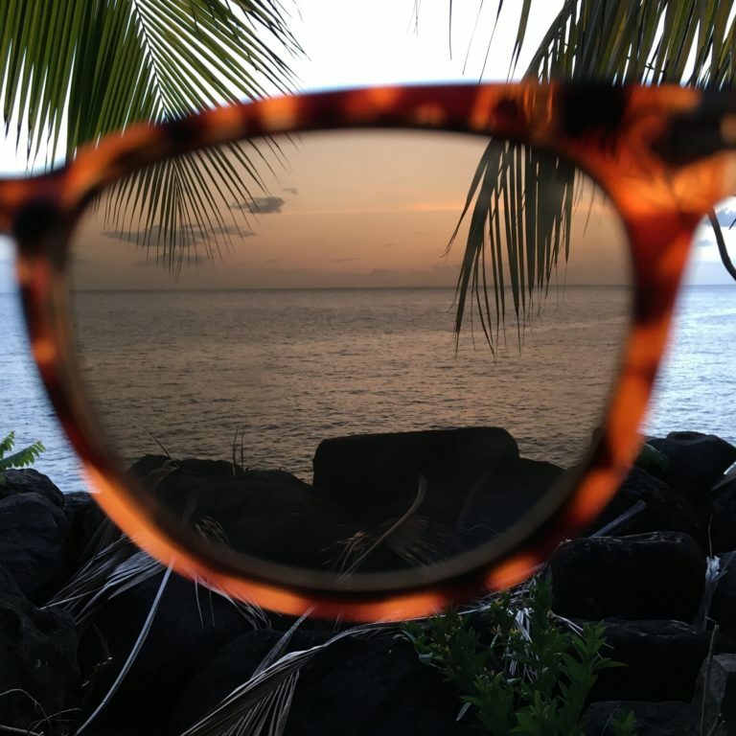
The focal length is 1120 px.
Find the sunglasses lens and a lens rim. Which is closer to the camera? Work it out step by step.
Sunglasses lens: pixel (351, 346), depth ~ 11.7 cm
Lens rim: pixel (379, 111), depth ~ 9.1 cm
Compare the depths: 9.1 < 11.7
Closer: lens rim
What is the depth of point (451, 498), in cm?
11.9
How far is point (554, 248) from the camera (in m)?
0.104
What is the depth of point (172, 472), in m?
0.112
